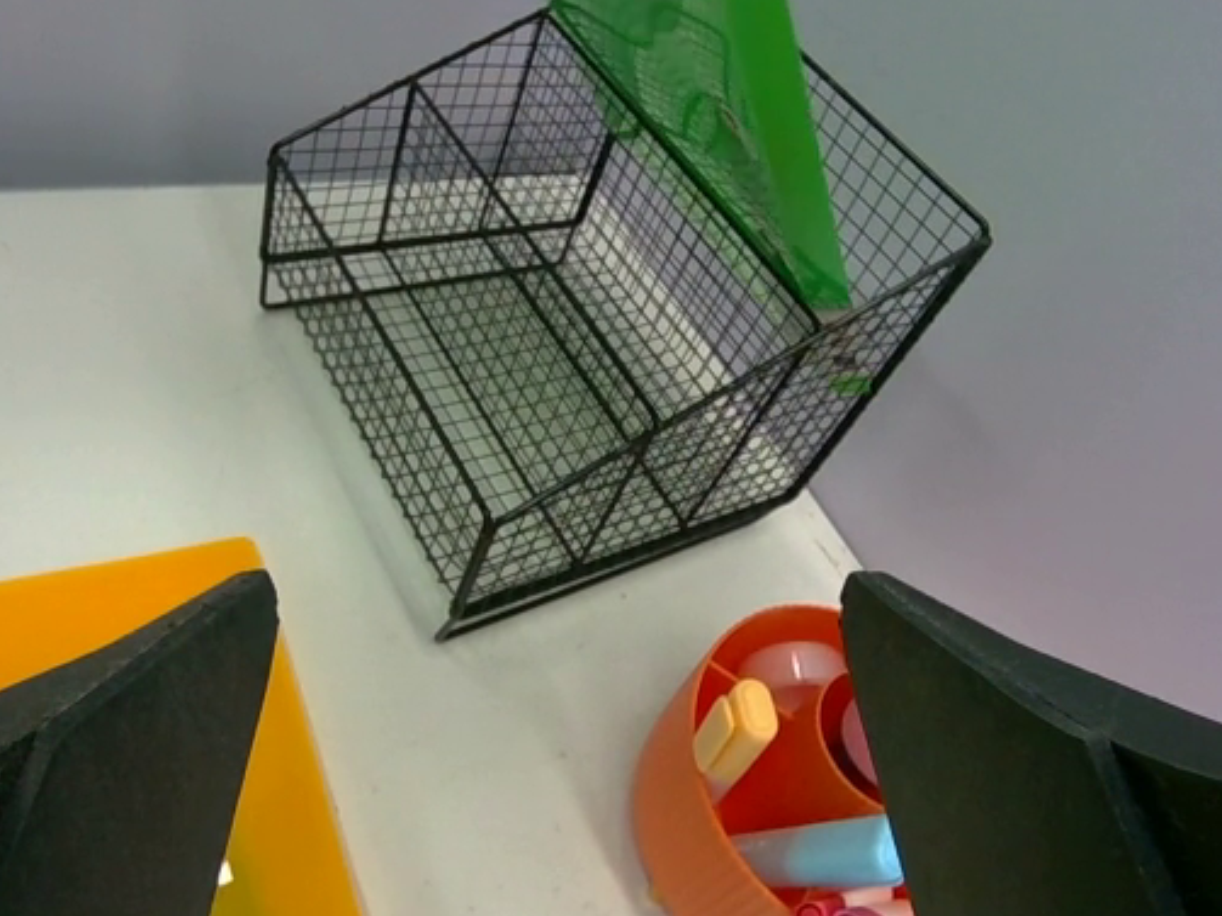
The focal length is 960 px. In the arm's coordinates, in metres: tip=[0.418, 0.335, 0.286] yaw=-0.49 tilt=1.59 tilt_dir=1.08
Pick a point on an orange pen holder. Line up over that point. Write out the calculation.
Orange pen holder: at (713, 888)
Going straight down, the gripper lands: below the picture
Offset right in the picture ≈ 0.136 m
Offset up in the picture ≈ 0.038 m
Picture right, in the arm's axes = (cos(yaw), sin(yaw)) = (cos(-0.49), sin(-0.49)) = (0.882, -0.471)
Picture up, in the arm's axes = (-sin(yaw), cos(yaw)) = (0.471, 0.882)
Move = offset right × picture right + offset up × picture up = 0.136 × (0.882, -0.471) + 0.038 × (0.471, 0.882) = (0.138, -0.031) m
New position = tip + move = (0.418, 0.335) + (0.138, -0.031) = (0.556, 0.304) m
Distance to move = √(0.138² + (-0.031)²) = 0.141 m
Lined up before the move (within 0.02 m)? 0.141 ≥ 0.02, so no
